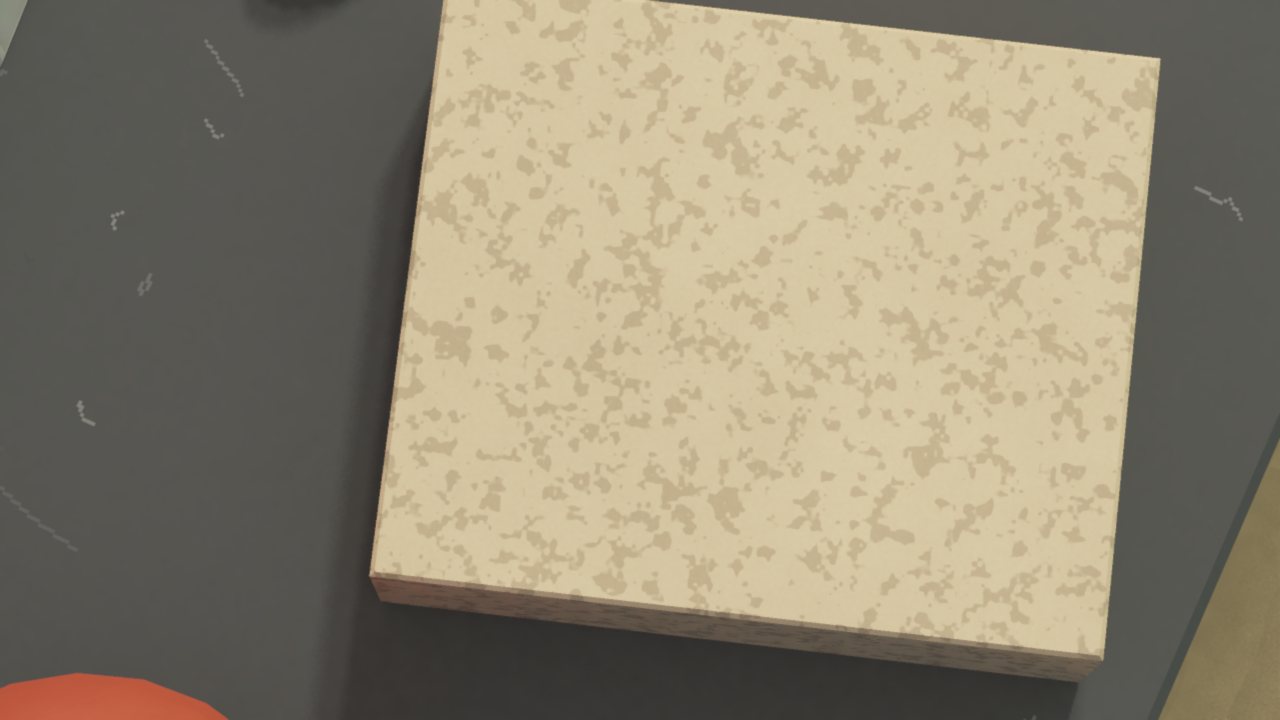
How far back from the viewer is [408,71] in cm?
72.9

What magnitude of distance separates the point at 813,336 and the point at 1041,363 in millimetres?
39

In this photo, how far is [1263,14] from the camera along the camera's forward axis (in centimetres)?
73.2

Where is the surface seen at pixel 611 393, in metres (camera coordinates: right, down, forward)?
(-0.005, 0.006, 0.682)

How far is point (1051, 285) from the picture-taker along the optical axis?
686 mm

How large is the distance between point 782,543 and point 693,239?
54 mm

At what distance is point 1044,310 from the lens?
685 millimetres

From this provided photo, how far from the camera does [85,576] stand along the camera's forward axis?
2.335 feet

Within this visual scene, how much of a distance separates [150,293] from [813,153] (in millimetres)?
123

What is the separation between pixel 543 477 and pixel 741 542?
0.04m

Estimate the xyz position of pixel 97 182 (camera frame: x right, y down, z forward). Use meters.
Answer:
(-0.097, -0.032, 0.725)

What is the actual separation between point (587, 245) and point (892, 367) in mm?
56

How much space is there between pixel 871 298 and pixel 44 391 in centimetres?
14.9

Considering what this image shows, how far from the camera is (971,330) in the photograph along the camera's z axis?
2.245ft

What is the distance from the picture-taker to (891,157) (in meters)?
0.69

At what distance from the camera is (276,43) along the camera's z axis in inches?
28.72

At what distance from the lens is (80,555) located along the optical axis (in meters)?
0.71

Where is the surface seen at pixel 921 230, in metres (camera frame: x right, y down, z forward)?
(0.048, -0.022, 0.687)
